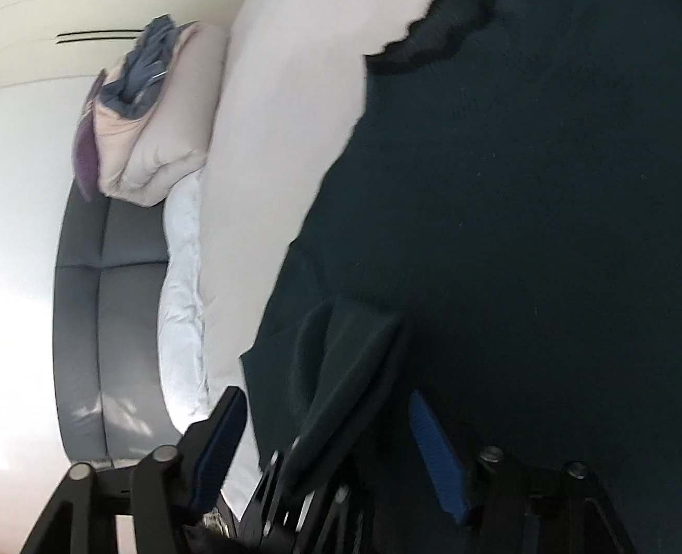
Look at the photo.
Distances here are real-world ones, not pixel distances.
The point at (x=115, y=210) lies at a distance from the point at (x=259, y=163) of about 125 centimetres.
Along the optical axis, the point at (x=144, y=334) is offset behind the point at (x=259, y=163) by 73 centimetres.
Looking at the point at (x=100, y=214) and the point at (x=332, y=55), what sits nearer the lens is the point at (x=332, y=55).
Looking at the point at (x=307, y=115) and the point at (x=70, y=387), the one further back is the point at (x=70, y=387).
